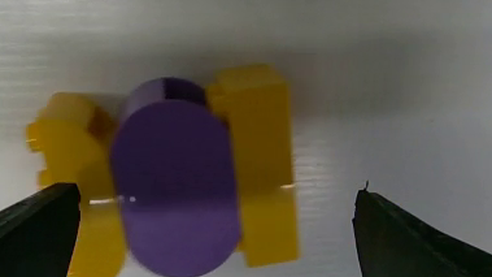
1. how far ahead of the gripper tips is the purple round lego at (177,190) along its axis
0.009m
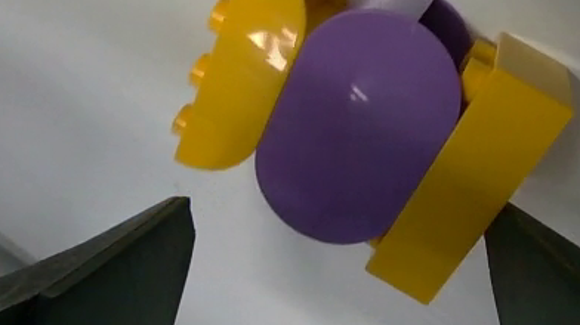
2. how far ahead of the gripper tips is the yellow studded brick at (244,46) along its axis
0.018m
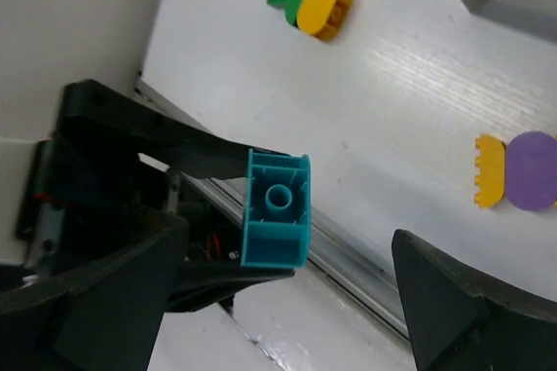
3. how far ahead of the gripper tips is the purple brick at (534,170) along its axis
0.122m
